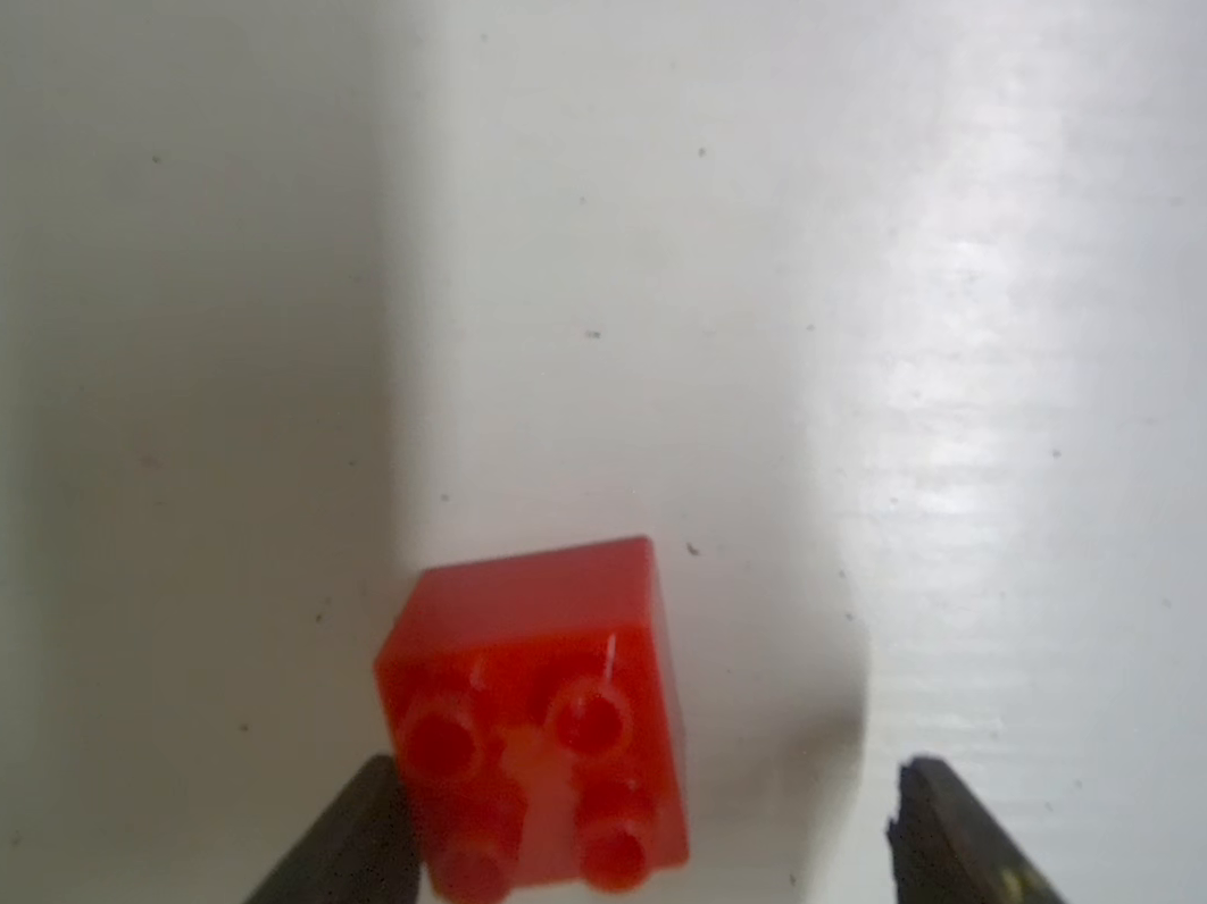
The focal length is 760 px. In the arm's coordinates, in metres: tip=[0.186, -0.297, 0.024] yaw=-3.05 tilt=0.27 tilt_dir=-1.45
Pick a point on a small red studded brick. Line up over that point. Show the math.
Small red studded brick: at (533, 723)
Spot straight below the gripper: (659, 796)
Gap right in the image ≈ -0.014 m
Gap up in the image ≈ 0.016 m
Image right, in the arm's axes = (cos(yaw), sin(yaw)) = (cos(-3.05), sin(-3.05)) = (-0.996, -0.091)
Image up, in the arm's axes = (-sin(yaw), cos(yaw)) = (0.091, -0.996)
Move = gap right × image right + gap up × image up = -0.014 × (-0.996, -0.091) + 0.016 × (0.091, -0.996) = (0.015, -0.015) m
Goal = tip + move = (0.186, -0.297) + (0.015, -0.015) = (0.201, -0.312) m
Distance to move = √(0.015² + (-0.015)²) = 0.021 m
Lined up to begin with (within 0.02 m)? 0.021 ≥ 0.02, so no
